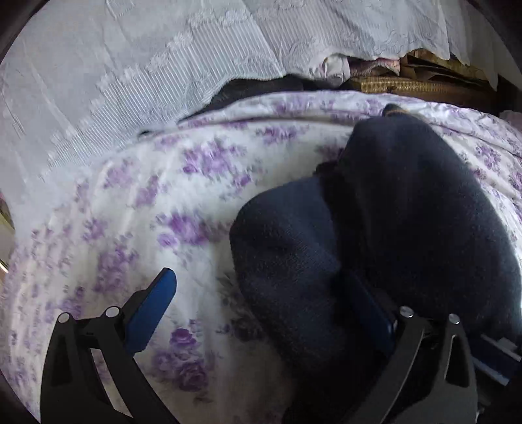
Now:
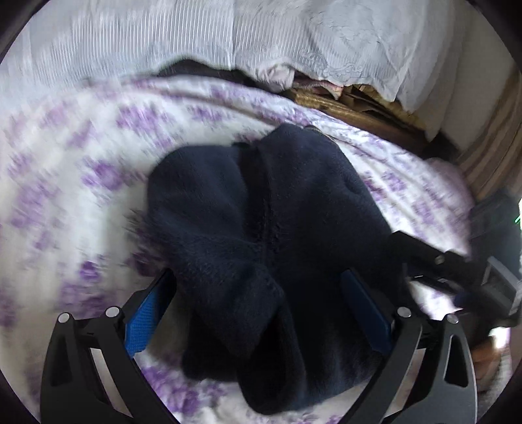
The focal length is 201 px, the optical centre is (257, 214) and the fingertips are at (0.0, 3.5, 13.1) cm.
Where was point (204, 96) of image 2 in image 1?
[268, 114]
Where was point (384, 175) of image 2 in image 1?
[477, 151]
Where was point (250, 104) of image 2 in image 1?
[320, 109]
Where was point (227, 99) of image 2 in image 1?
[294, 110]
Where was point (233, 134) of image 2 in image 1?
[314, 148]
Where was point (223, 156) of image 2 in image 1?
[307, 193]
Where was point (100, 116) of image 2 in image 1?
[164, 167]
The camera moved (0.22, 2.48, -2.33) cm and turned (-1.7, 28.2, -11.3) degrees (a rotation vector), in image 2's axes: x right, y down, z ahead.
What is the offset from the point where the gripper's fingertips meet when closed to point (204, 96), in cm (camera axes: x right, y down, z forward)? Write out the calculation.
Same point in image 1: (268, 114)
Lens distortion: too large to triangulate
Estimated depth ≈ 24.4 cm
Right of the camera ≈ -7.6 cm
Down from the camera ≈ -16.8 cm
From the fingertips = (right, down, depth) - fingertips = (-7.6, -16.8, 24.4) - (0.0, 3.5, 13.1) = (-7.6, -20.3, 11.3) cm
Is that point where the fingertips would close? no
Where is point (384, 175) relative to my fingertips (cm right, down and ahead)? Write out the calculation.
Same point in image 1: (477, 151)
Lens distortion: too large to triangulate
Estimated depth ≈ 27.2 cm
Right of the camera ≈ 20.3 cm
Down from the camera ≈ -6.2 cm
From the fingertips = (right, down, depth) - fingertips = (20.3, -6.2, 27.2) - (0.0, 3.5, 13.1) = (20.3, -9.7, 14.1) cm
Is that point where the fingertips would close? no
